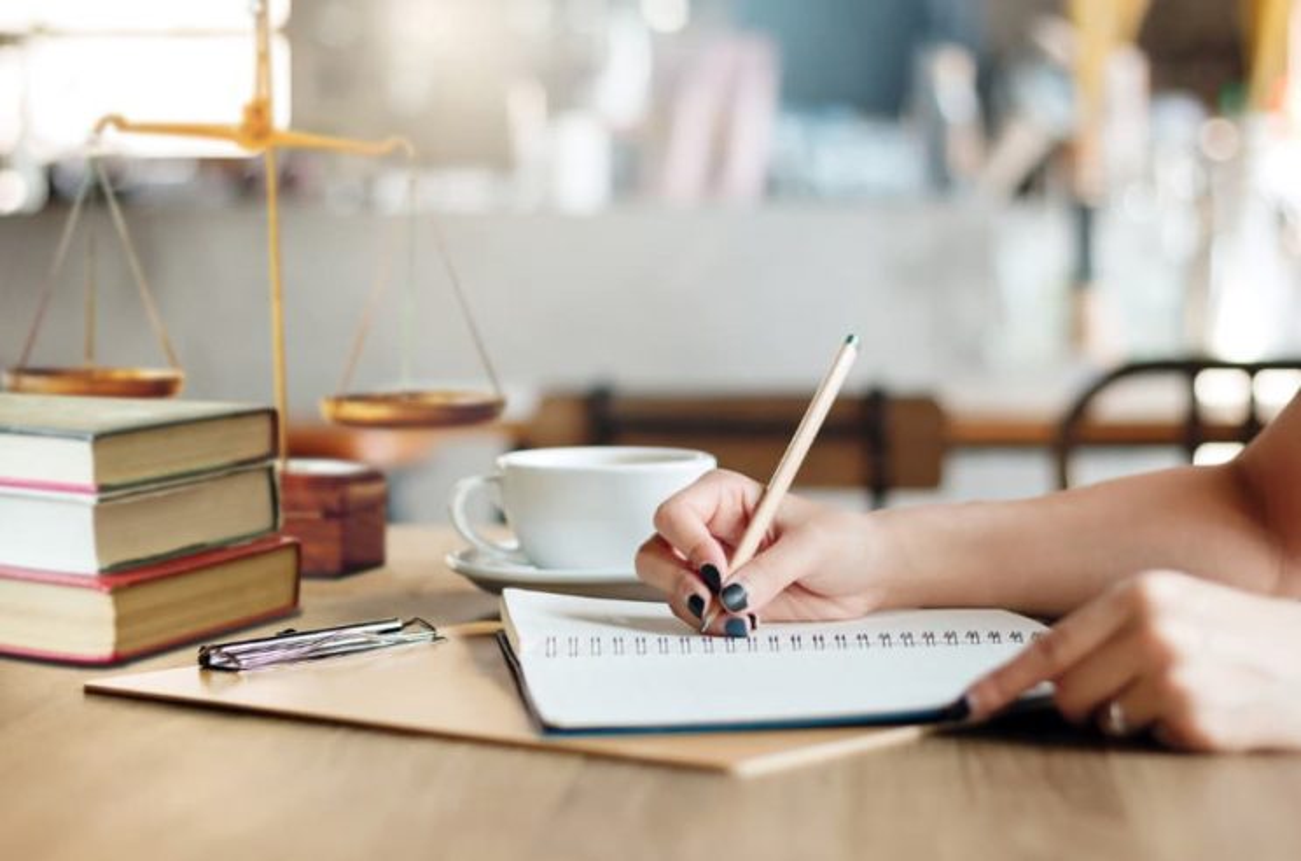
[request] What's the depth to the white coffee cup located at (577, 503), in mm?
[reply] 1077 mm
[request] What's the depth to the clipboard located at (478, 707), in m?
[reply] 0.877 m
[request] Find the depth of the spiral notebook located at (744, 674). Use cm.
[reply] 88.5 cm
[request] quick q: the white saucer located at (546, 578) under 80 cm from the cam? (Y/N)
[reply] N
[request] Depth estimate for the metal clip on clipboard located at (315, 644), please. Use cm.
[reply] 95.4 cm
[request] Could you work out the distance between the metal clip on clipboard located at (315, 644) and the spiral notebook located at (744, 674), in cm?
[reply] 18.2 cm
